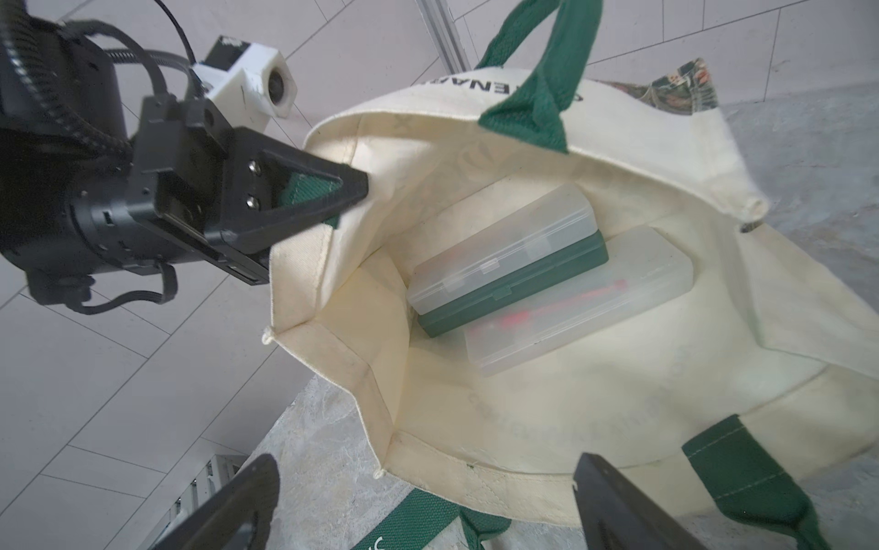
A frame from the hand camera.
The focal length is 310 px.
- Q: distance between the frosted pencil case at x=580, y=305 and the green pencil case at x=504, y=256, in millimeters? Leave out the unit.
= 80
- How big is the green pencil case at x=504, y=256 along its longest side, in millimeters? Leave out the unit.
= 191
